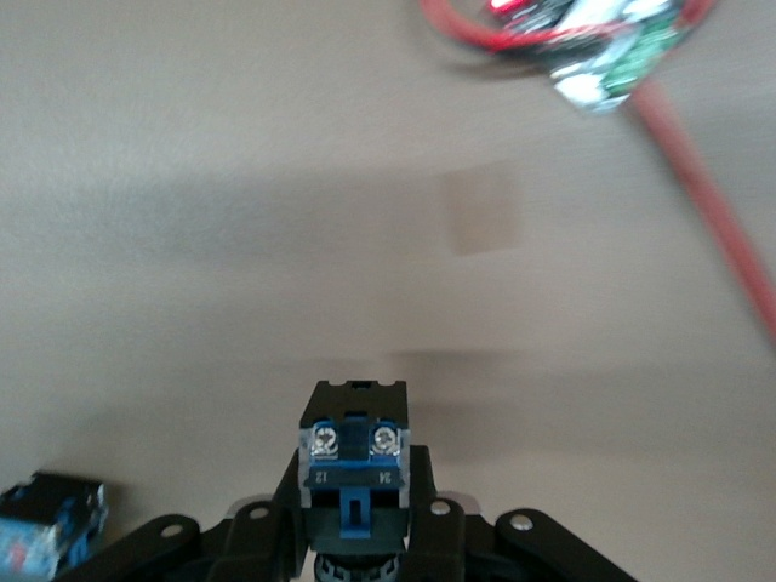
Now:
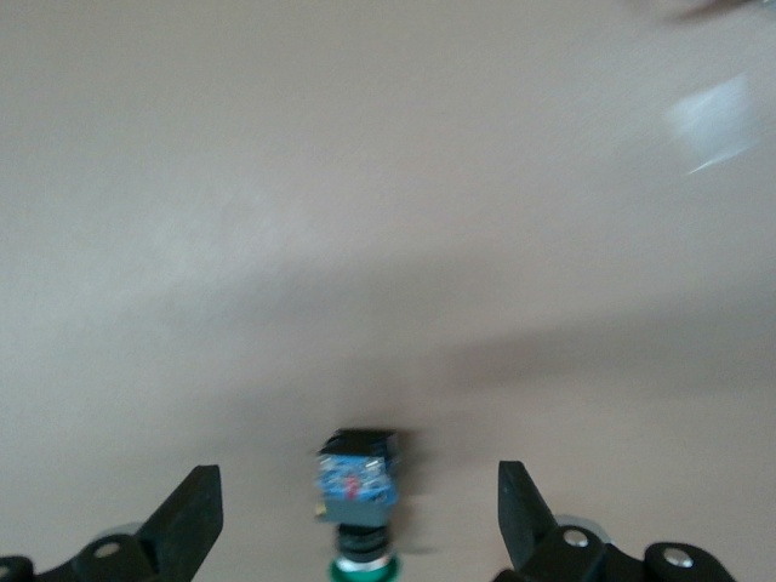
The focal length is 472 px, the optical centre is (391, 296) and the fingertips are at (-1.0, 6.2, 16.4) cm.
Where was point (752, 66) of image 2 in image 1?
[535, 150]
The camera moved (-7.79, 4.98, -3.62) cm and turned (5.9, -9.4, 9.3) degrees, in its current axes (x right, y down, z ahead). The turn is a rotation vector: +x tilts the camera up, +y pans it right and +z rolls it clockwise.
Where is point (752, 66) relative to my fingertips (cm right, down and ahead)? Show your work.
Same point in image 1: (535, 150)
Lens distortion: small
Without the rotation = (535, 150) rotated by (-5.9, 9.4, -9.3) degrees = (596, 166)
Shift in x = 596 - 752 = -156 px
Pixels from centre = 596 - 391 = 205 px
Depth = (focal length · move right - pixels from centre · move ahead) / shift = (472 · (-7.79) - 205 · (-3.62)) / (-156) = (-3676.88 - (-742.1)) / (-156) = -2934.78 / (-156) = 18.8 cm
Right of the camera ≈ 14.5 cm
Down from the camera ≈ -9.3 cm
Offset = (right, down, depth) - fingertips = (14.5, -9.3, 18.8) - (-1.0, 6.2, 16.4) = (15.5, -15.5, 2.4) cm
Between the fingers? no
